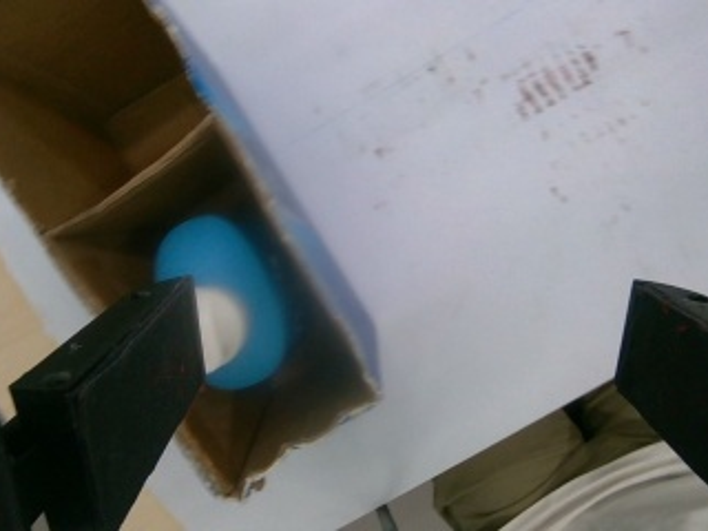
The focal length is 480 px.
Q: Give me the range from the camera to the spot at pixel (286, 107).
A: roughly 37.6 centimeters
Q: The spot at pixel (286, 107) to the spot at pixel (202, 38), how far?
A: roughly 8.4 centimeters
Q: The spot at pixel (202, 38): less than 80 centimeters from camera? Answer yes or no.
A: yes
